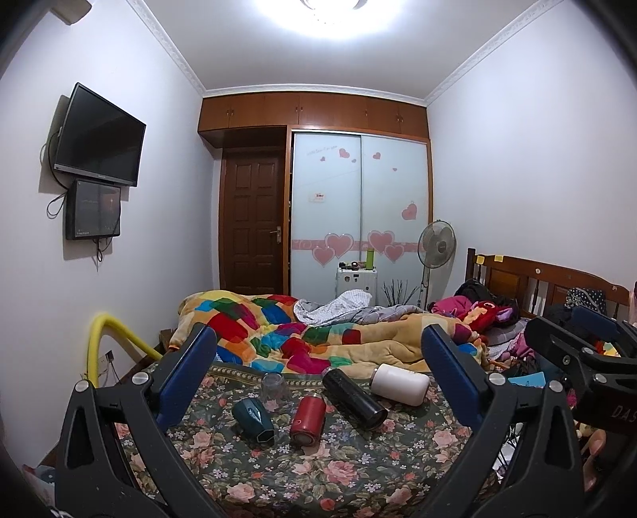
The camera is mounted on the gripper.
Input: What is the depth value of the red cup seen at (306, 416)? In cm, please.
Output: roughly 40.9 centimeters
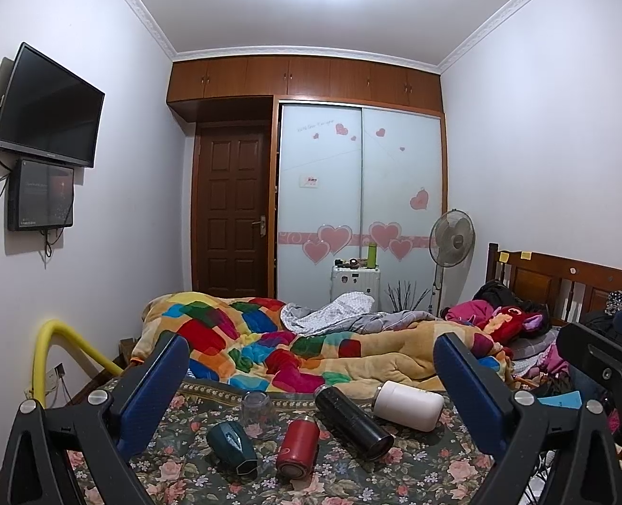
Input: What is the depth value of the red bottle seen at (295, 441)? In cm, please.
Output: roughly 41.2 centimeters
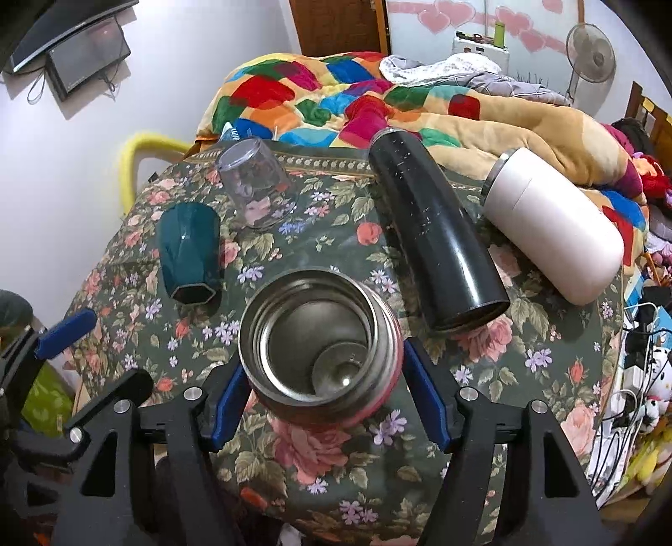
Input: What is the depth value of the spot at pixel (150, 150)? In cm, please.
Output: roughly 98.0 centimeters
